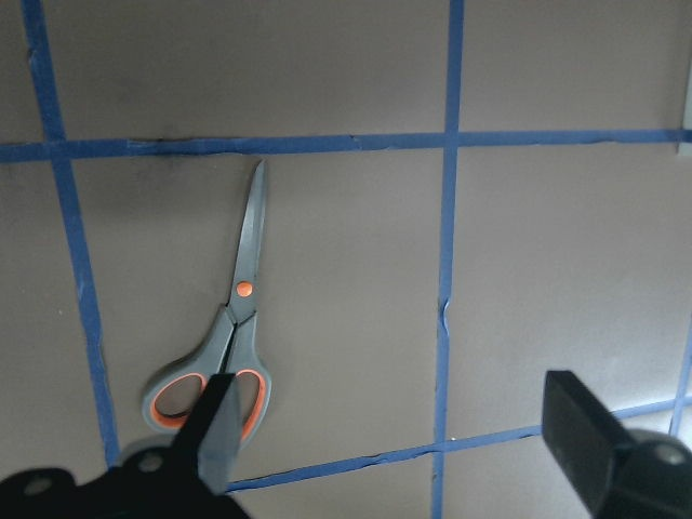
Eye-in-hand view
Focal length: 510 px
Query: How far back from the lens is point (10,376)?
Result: 31.1 centimetres
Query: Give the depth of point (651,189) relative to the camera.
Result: 39.1 centimetres
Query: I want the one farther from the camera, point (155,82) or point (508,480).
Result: point (508,480)
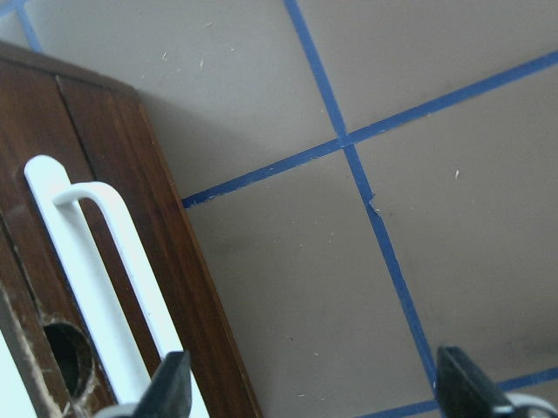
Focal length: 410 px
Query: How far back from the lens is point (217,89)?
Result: 35.5 centimetres
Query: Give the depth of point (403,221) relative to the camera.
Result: 34.0 centimetres
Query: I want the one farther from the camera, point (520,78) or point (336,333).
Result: point (336,333)
